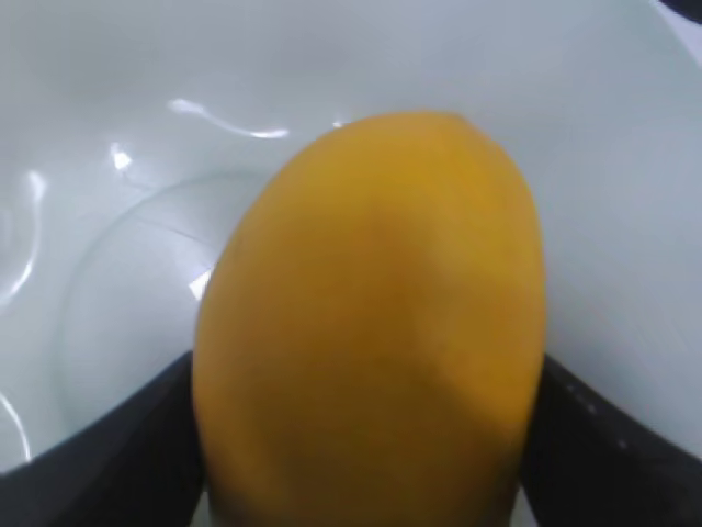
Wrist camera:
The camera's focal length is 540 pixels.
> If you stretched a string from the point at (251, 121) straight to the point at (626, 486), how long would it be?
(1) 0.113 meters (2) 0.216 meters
1
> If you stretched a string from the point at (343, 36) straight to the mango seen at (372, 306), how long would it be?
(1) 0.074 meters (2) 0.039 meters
1
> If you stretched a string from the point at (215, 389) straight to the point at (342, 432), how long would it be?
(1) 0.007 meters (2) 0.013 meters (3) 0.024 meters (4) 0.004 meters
3
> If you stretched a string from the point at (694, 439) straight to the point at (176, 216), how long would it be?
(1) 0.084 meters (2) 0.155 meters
2
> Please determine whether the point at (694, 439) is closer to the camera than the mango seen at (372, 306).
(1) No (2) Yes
1
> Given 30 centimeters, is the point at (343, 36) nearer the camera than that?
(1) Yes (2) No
1
